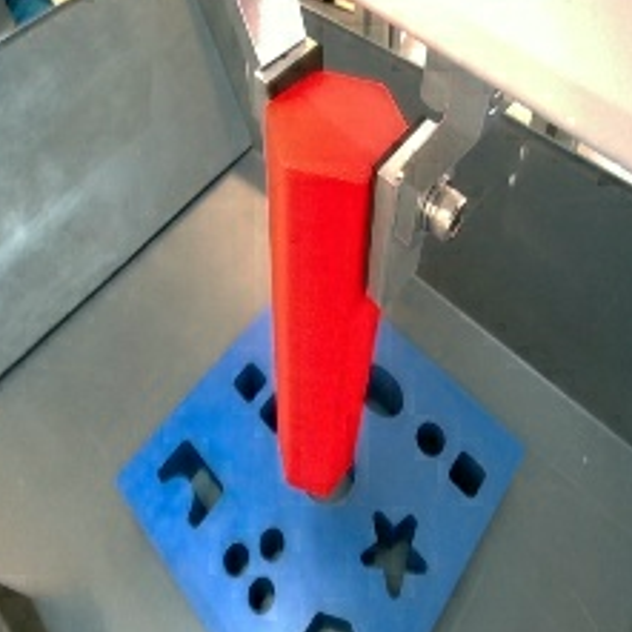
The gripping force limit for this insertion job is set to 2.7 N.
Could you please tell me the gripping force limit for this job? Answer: 2.7 N
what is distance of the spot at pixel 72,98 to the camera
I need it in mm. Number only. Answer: 489
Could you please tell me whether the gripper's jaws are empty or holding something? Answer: Holding something
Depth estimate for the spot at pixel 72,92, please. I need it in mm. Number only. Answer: 489
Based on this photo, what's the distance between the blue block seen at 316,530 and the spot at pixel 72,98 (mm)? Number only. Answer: 433
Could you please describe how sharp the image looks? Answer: Slightly soft and low-resolution
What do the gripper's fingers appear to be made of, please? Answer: They appear to be made of bare, silvery metal.
